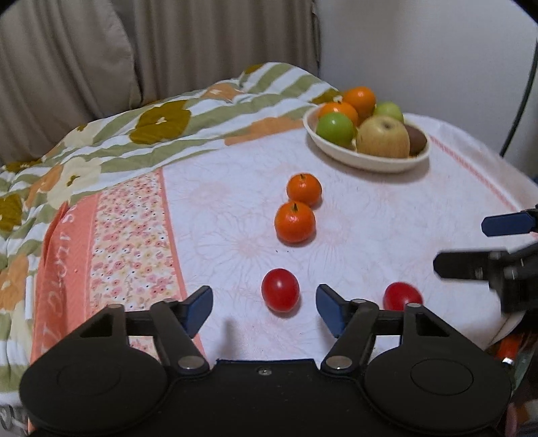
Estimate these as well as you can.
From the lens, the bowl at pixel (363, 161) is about 27.7 centimetres away.
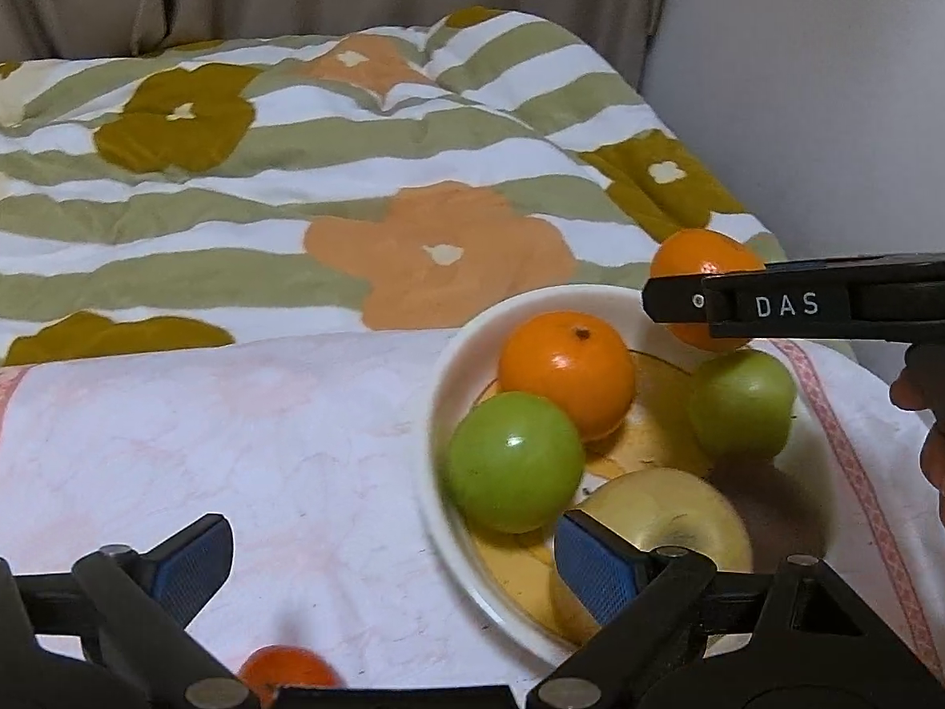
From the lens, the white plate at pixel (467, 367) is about 26.5 centimetres away.
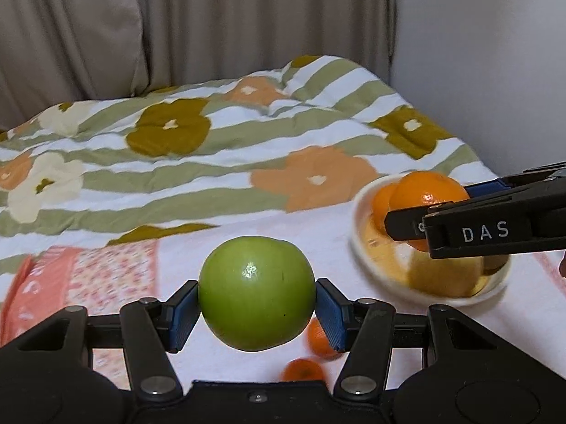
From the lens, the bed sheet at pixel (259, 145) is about 84.9 centimetres away.
